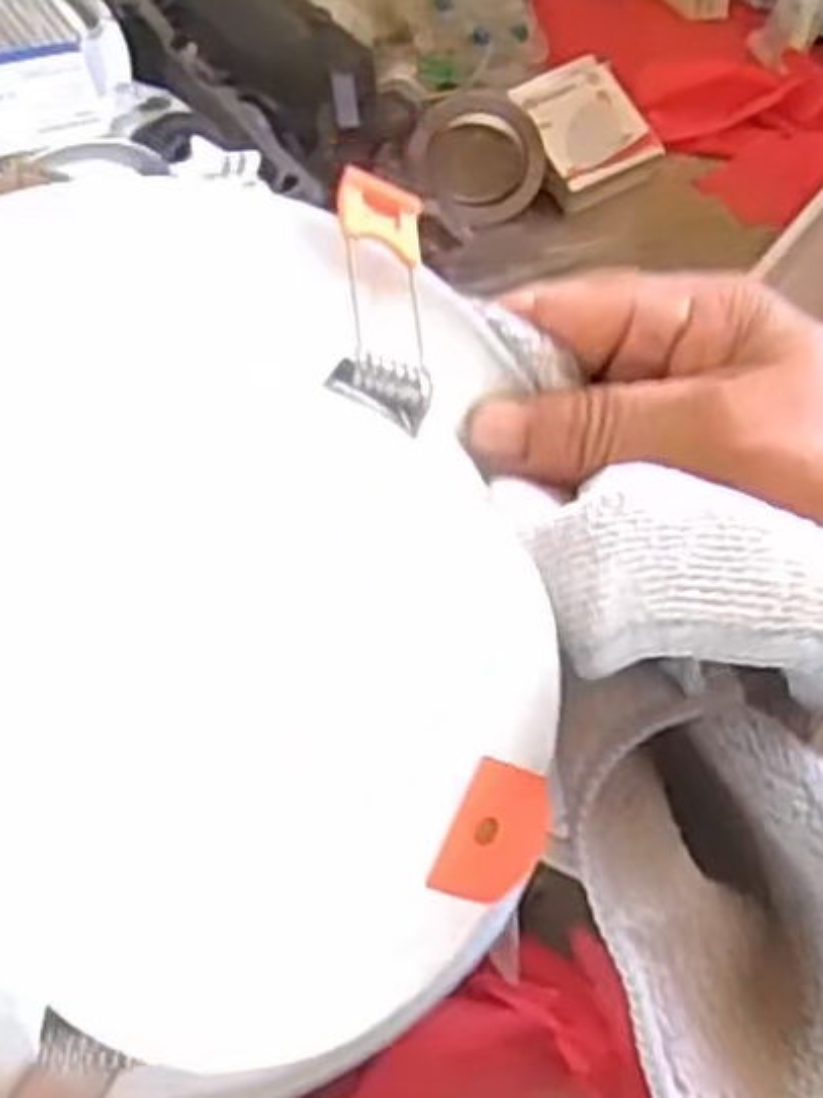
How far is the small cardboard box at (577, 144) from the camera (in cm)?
137.1
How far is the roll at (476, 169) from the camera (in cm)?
131.9
